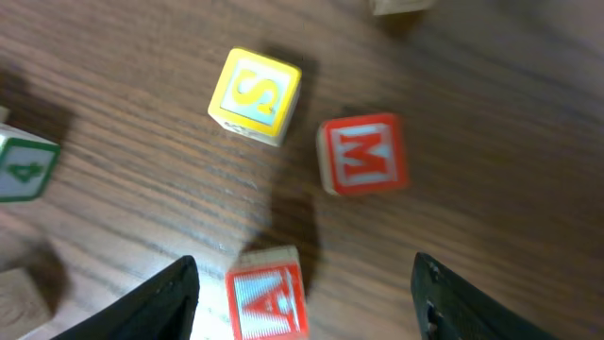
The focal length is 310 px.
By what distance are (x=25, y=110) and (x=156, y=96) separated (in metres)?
0.063

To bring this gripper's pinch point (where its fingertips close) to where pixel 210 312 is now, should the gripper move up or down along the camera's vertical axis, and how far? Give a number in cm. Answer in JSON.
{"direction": "down", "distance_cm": 3.3}

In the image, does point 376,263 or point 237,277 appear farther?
point 376,263

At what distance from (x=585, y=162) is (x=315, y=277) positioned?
0.489ft

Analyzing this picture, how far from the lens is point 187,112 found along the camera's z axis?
150mm

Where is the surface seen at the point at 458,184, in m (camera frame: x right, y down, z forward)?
(0.079, 0.008, 0.152)

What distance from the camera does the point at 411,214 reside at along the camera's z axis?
0.494ft

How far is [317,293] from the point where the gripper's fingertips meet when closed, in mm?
59

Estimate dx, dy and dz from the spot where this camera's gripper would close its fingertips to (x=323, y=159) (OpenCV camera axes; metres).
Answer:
(0.011, -0.039, 0.040)

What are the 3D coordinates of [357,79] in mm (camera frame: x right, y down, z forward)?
(29, -45, 153)

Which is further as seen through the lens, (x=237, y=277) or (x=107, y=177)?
(x=107, y=177)

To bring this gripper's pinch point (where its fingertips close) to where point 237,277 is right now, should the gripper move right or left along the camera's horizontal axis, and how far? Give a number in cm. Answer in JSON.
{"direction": "left", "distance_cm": 2.4}

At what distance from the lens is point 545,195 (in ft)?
0.503

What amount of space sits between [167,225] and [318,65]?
0.108 metres

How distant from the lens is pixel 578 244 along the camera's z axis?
153 millimetres

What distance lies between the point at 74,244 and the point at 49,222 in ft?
0.052

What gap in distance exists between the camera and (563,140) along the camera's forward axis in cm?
15.5

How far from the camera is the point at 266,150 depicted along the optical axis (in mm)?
150

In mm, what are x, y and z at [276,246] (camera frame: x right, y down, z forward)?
(-11, 37, 148)

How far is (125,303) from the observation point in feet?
0.211

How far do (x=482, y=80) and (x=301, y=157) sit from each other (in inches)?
3.97

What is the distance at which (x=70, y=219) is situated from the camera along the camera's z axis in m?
0.146

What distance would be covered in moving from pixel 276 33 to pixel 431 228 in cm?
12.4

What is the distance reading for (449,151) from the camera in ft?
0.502
